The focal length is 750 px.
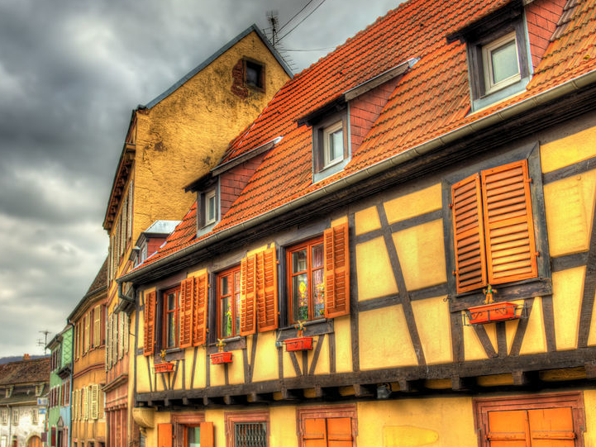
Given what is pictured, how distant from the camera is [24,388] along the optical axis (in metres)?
66.1

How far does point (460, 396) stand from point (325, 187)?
11.2 feet

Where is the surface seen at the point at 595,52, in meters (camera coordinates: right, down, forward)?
(3.22, -1.85, 8.12)

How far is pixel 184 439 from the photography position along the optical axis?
15.3 m

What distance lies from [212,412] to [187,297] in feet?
7.25

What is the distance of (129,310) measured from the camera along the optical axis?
1961 cm

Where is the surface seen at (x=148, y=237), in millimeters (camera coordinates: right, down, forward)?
(-3468, 330, 17413)

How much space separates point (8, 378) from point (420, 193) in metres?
67.5

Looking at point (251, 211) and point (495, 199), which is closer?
point (495, 199)

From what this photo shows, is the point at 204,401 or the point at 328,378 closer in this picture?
the point at 328,378

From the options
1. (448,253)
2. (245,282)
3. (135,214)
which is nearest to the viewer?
(448,253)

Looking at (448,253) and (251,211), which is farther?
(251,211)

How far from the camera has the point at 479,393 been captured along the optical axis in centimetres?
861

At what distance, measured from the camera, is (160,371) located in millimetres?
15084

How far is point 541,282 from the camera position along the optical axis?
25.7ft

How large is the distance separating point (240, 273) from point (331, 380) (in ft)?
10.6

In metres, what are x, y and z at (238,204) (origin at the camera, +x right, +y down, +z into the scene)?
(-1.11, -0.35, 14.06)

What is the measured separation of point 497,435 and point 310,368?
3.18 meters

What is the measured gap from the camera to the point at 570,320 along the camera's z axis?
24.6ft

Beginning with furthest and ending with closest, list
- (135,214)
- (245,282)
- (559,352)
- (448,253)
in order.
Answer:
(135,214) → (245,282) → (448,253) → (559,352)

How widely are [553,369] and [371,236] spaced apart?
3257 millimetres

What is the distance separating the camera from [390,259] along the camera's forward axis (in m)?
9.75

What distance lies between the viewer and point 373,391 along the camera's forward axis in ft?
32.5
